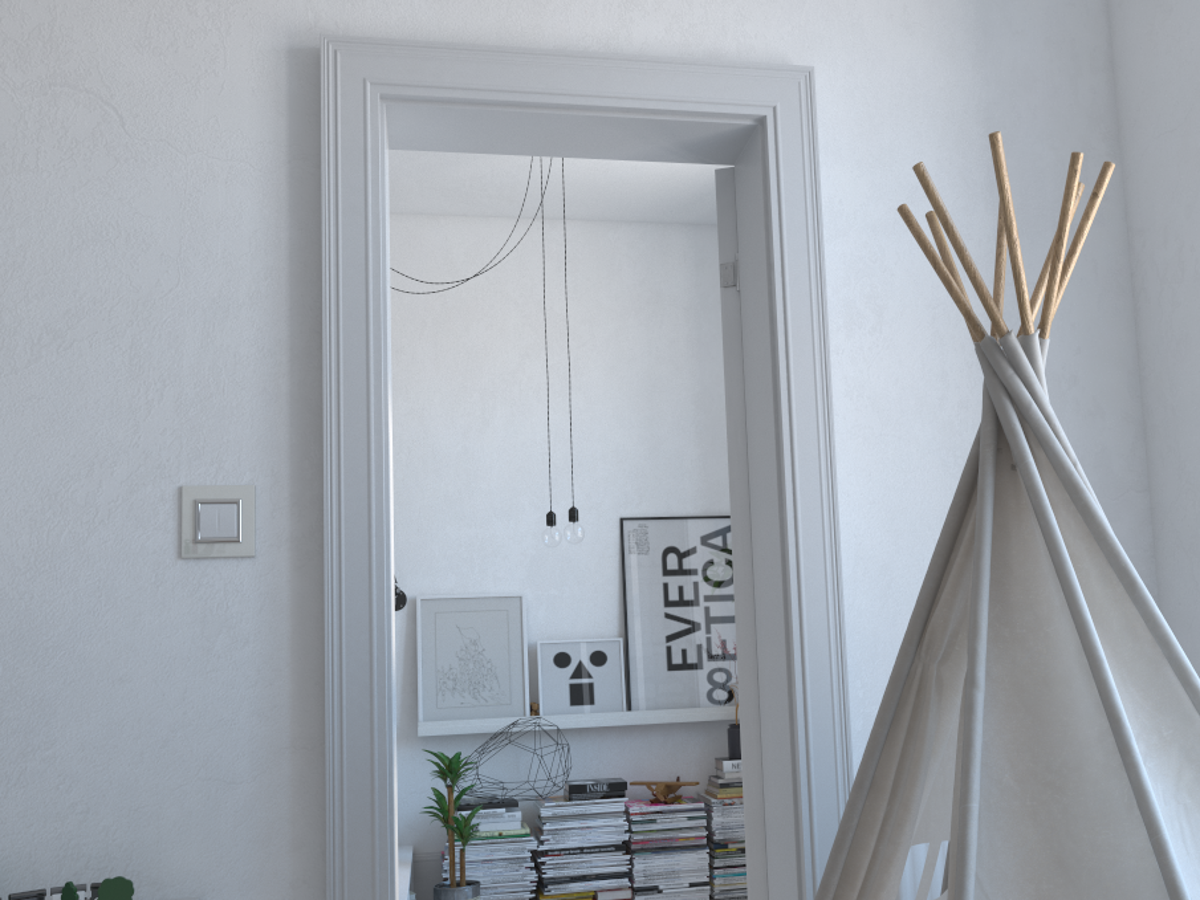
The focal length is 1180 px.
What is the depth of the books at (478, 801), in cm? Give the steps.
Opposite edges: (459, 803), (504, 801)
Physical size ≈ 18.2 cm
Size in the image = √((504 - 459)² + (803 - 801)²) = 45 px
Depth = focal length · physical size / size in the image = 1180 · 18.2 / 45 = 477.2 cm
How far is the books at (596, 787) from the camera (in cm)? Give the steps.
Opposite edges: (564, 790), (627, 787)
Physical size ≈ 25.4 cm
Size in the image = √((627 - 564)² + (790 - 787)²) = 63 px
Depth = focal length · physical size / size in the image = 1180 · 25.4 / 63 = 475.7 cm
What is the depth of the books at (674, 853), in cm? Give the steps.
Opposite edges: (631, 855), (708, 853)
Physical size ≈ 31.3 cm
Size in the image = √((708 - 631)² + (855 - 853)²) = 77 px
Depth = focal length · physical size / size in the image = 1180 · 31.3 / 77 = 479.7 cm
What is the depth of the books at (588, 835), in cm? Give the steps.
Opposite edges: (539, 838), (628, 836)
Physical size ≈ 36.1 cm
Size in the image = √((628 - 539)² + (838 - 836)²) = 89 px
Depth = focal length · physical size / size in the image = 1180 · 36.1 / 89 = 478.6 cm
